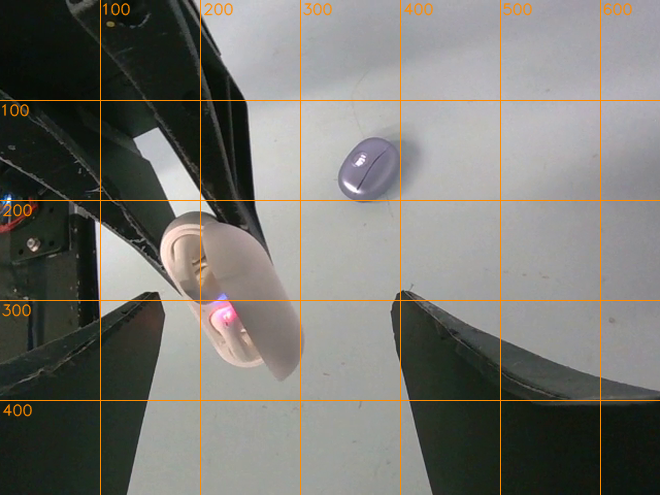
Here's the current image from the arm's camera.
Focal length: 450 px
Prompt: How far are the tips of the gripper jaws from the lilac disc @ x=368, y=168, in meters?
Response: approx. 0.284 m

